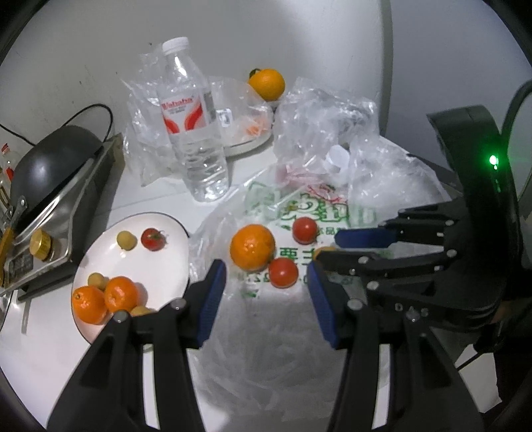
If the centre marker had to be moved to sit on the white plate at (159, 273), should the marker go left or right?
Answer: Left
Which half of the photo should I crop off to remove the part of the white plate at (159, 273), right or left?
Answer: Left
